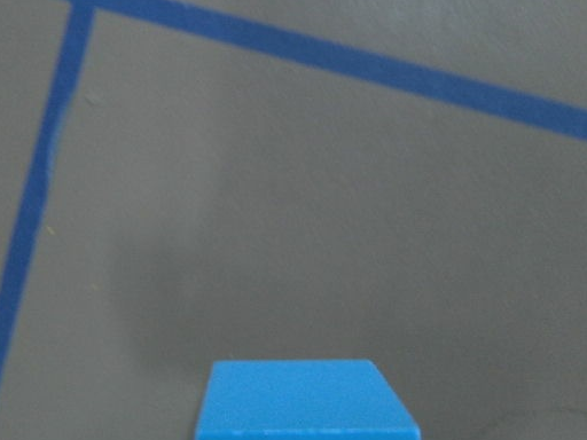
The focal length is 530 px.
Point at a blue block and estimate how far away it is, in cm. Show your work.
Pixel: (287, 426)
Opposite edges: (197, 426), (416, 426)
Size in the image = 416 − 197 = 219 px
True size ≈ 4.7 cm
Depth = focal length × true size ÷ size in the image = 530 × 4.7 ÷ 219 = 11.4 cm
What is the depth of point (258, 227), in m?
0.198
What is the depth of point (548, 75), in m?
0.189
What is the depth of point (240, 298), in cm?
19.8
